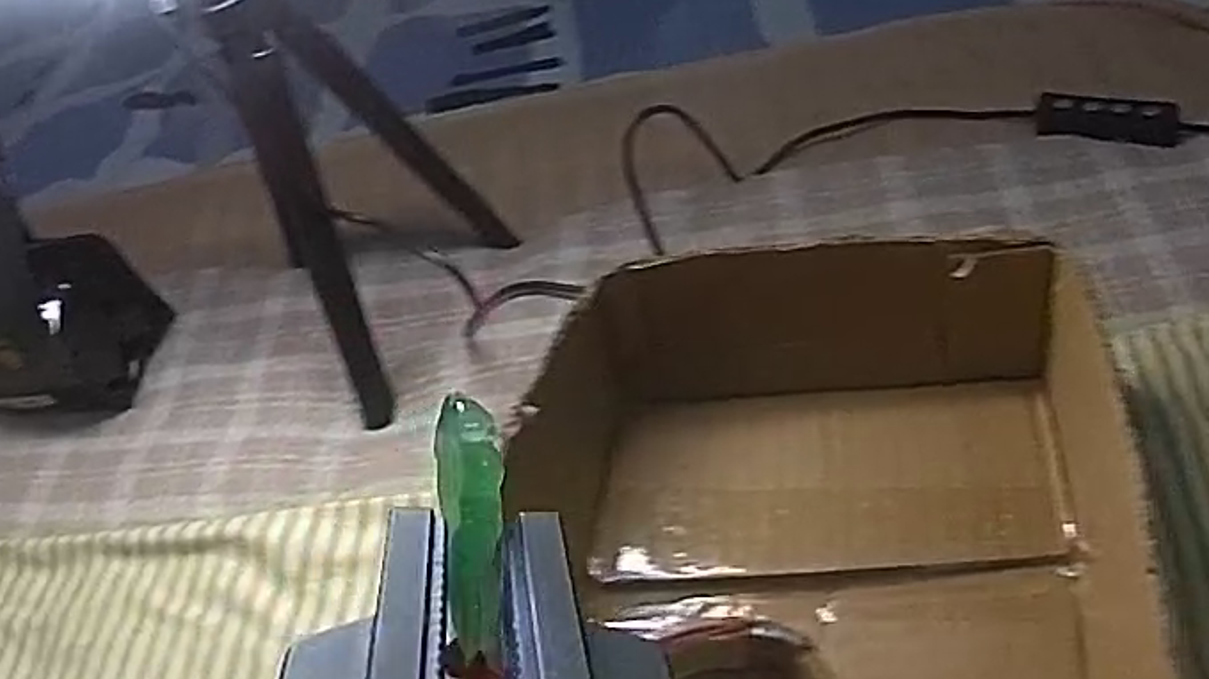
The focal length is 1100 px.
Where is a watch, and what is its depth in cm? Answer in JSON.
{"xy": [731, 651], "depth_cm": 29.3}
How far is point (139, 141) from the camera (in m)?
0.735
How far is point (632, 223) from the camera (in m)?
0.484
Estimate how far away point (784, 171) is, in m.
0.479
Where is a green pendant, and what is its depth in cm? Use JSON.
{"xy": [468, 491], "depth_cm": 12.0}
